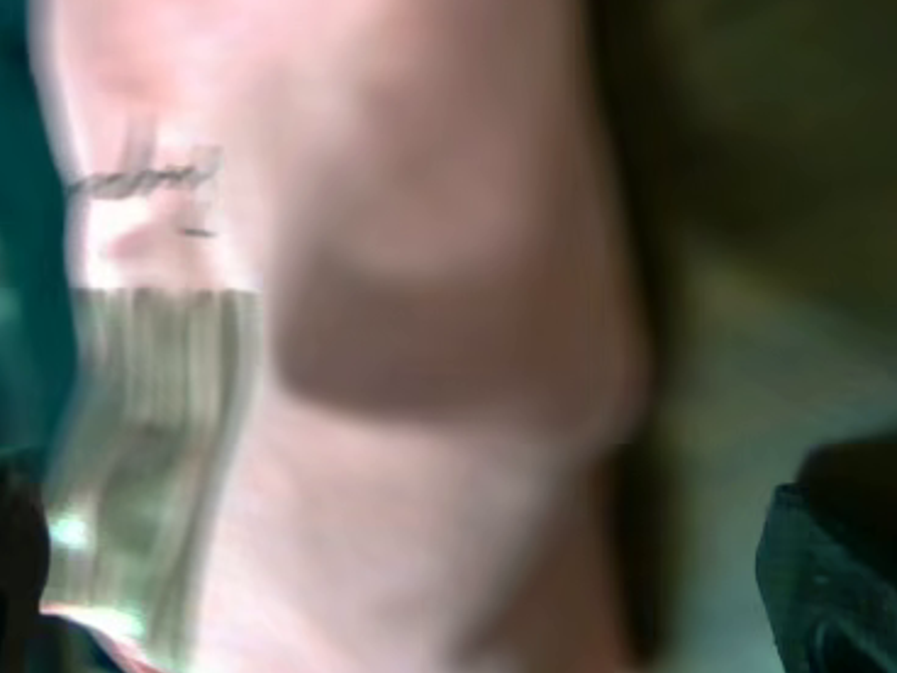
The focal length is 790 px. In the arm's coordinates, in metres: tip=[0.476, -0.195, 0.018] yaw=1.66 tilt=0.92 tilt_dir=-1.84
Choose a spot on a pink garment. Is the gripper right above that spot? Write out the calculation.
Pink garment: at (308, 23)
Spot straight below the gripper: (478, 518)
Offset right in the picture ≈ -0.038 m
Offset up in the picture ≈ 0.066 m
Picture right, in the arm's axes = (cos(yaw), sin(yaw)) = (cos(1.66), sin(1.66)) = (-0.089, 0.996)
Picture up, in the arm's axes = (-sin(yaw), cos(yaw)) = (-0.996, -0.089)
Move = offset right · picture right + offset up · picture up = -0.038 · (-0.089, 0.996) + 0.066 · (-0.996, -0.089) = (-0.062, -0.044) m
Goal = tip + move = (0.476, -0.195) + (-0.062, -0.044) = (0.414, -0.239) m
Distance to move = √((-0.062)² + (-0.044)²) = 0.076 m
Lined up (within 0.02 m)? 0.076 ≥ 0.02, so no
